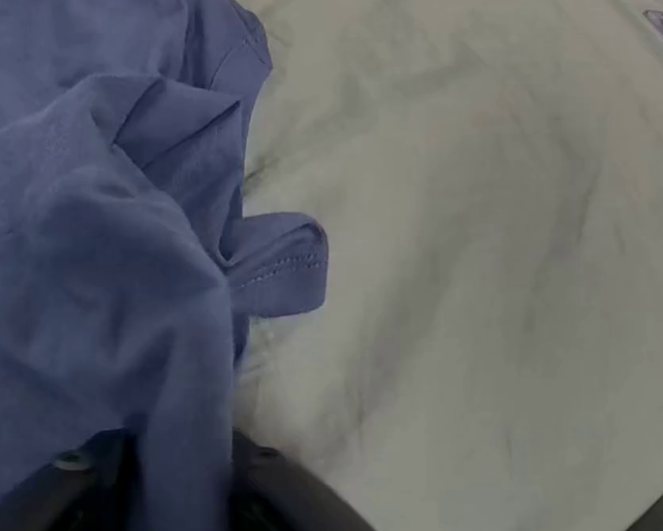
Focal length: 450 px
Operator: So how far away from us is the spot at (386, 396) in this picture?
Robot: About 13.1 centimetres.
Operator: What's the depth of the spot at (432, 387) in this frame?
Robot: About 13.4 centimetres.
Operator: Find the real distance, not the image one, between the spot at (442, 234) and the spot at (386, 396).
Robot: About 5.8 centimetres.
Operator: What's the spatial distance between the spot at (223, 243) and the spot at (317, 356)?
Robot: About 4.6 centimetres.
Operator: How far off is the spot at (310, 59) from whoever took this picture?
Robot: About 18.8 centimetres.
